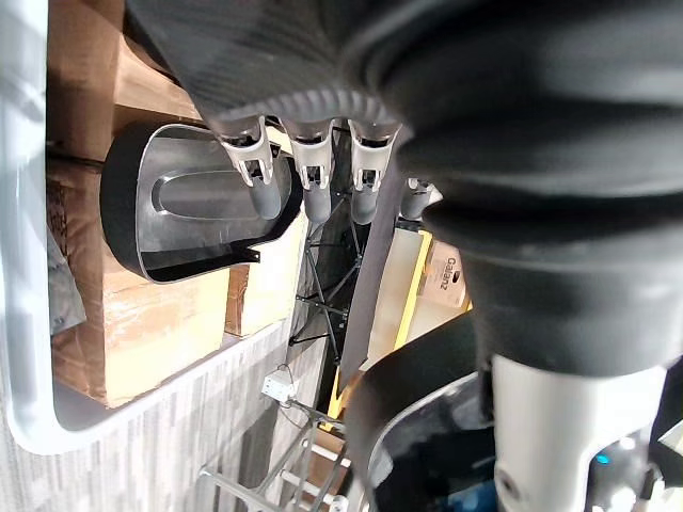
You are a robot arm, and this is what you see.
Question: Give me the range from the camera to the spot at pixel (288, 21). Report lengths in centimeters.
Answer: 5.5 cm

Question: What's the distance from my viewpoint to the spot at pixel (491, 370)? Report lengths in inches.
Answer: 2.6 in

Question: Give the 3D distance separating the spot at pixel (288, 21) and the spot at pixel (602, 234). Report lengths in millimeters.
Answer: 59 mm

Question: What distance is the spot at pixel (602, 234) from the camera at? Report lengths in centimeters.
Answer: 4.3 cm

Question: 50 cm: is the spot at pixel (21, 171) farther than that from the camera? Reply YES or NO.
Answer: NO

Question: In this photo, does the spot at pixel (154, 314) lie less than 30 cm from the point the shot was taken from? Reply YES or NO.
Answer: NO

